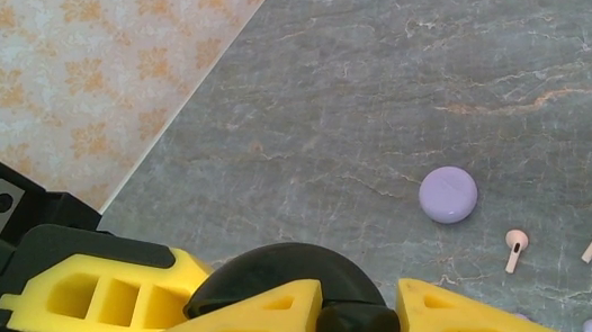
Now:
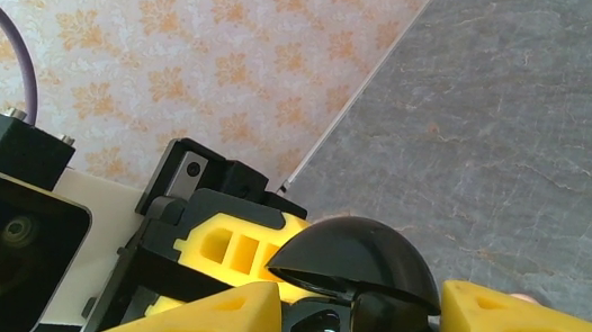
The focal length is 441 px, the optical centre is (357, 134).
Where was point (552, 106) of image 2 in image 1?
[371, 115]
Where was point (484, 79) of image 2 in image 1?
[306, 92]
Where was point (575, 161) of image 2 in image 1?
[395, 167]
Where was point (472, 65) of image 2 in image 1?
[294, 80]
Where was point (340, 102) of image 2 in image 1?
[156, 128]
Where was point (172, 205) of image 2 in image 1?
moved
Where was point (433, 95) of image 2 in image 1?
[256, 112]
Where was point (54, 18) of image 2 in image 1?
out of view
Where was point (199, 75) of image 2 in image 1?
out of view
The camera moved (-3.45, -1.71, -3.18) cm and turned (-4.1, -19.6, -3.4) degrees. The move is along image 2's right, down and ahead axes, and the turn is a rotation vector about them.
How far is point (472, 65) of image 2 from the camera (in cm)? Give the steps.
In image 1: (294, 80)
Lens distortion: small
With the camera's turn undone = (294, 80) rotated by (4.1, 19.6, 3.4) degrees = (451, 47)
Shift in x = 451 - 472 = -21 px
Pixels from centre = 451 - 357 = 94 px
Depth = (focal length · move right - pixels from centre · move ahead) / shift = (441 · (-3.45) - 94 · (-3.18)) / (-21) = (-1521.45 - (-298.92)) / (-21) = -1222.53 / (-21) = 58.2 cm
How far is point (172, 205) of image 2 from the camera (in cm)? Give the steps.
In image 1: it moved, so can't triangulate
Depth ≈ 15.4 cm
